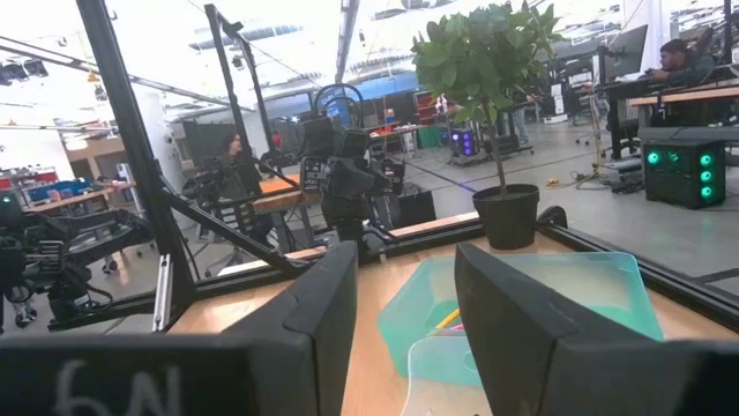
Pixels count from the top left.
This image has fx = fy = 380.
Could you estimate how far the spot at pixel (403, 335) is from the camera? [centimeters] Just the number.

42.7

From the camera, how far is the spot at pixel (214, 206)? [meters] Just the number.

1.780

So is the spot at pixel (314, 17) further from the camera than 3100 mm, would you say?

Yes.

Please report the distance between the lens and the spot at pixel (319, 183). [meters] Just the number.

0.607

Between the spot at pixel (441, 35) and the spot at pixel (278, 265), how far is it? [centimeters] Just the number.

53.3

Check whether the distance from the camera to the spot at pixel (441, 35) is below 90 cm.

Yes.

